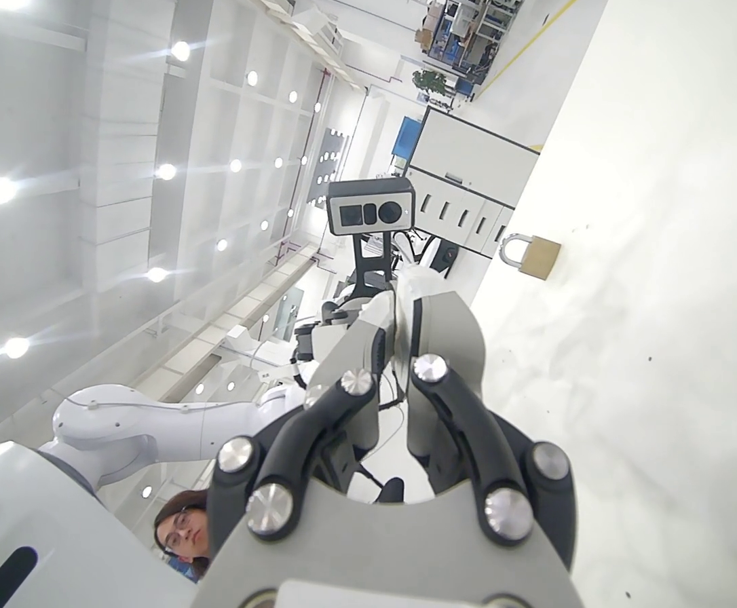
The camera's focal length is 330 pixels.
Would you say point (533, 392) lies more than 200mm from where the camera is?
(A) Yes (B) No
(A) Yes
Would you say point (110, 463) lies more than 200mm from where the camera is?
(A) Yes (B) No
(A) Yes
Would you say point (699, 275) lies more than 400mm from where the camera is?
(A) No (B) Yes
(A) No
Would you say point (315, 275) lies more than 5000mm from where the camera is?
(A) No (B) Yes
(B) Yes
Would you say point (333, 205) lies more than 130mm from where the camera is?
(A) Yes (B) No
(A) Yes
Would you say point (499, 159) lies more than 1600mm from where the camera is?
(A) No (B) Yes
(B) Yes
